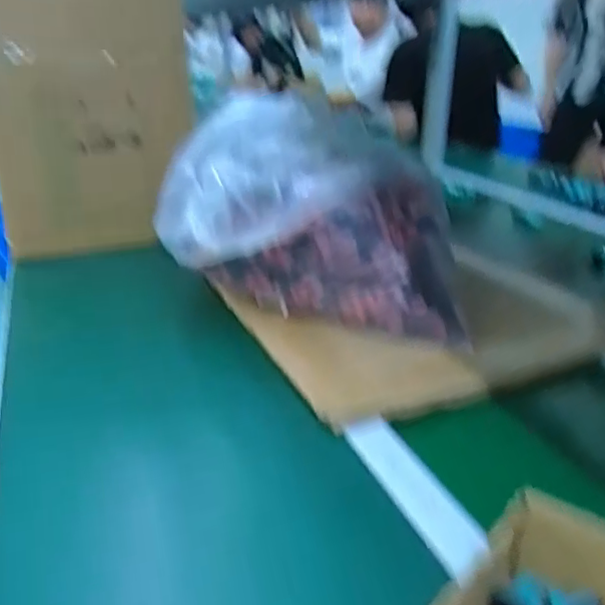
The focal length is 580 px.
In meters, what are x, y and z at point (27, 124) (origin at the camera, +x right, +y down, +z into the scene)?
(-0.474, -0.306, 1.005)

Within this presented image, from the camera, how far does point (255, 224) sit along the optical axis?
0.67m

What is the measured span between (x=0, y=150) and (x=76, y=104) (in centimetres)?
25.6

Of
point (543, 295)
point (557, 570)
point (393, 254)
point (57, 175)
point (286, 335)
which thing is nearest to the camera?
point (557, 570)

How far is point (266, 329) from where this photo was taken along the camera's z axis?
753 millimetres

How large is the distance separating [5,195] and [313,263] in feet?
2.74

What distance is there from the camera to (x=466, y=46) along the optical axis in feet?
5.80

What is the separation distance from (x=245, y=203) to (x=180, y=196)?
7.3 cm

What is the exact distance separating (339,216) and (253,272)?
0.418 feet

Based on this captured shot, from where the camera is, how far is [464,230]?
140.0 cm

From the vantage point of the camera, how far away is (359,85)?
2.80 meters

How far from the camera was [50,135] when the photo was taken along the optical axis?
1037 millimetres

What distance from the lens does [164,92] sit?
1029 mm

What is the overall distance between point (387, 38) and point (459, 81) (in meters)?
0.80

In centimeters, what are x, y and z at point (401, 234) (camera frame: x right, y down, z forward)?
(11.9, -8.2, 70.4)

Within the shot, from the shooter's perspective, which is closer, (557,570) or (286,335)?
(557,570)

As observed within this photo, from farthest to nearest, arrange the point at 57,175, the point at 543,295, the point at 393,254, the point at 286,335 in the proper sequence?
the point at 57,175 > the point at 543,295 > the point at 286,335 > the point at 393,254

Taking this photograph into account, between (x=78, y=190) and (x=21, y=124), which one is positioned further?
(x=78, y=190)

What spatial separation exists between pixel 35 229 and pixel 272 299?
0.81 metres

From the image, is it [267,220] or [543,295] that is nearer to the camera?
[267,220]

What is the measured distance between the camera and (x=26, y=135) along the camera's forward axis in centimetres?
103.7

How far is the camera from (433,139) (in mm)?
1638

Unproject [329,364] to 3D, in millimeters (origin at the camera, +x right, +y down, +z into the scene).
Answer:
(33, 77, 727)
